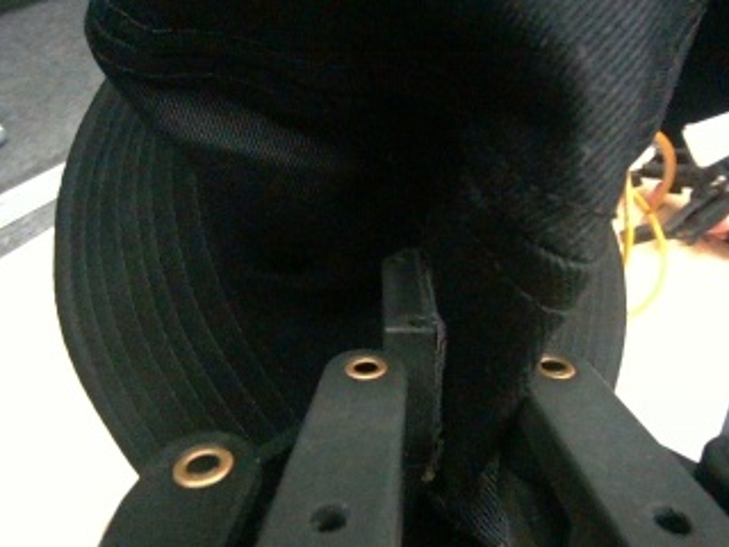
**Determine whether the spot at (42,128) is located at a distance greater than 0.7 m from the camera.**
yep

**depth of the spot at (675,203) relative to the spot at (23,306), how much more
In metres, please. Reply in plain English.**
Close to 0.102 m.

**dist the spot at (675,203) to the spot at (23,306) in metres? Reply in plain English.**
~0.660 m

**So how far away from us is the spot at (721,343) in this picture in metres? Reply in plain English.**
About 0.509 m from the camera.

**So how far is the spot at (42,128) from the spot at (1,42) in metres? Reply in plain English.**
It comes to 0.393 m.

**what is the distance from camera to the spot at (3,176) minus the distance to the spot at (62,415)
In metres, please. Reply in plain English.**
By about 0.772 m.

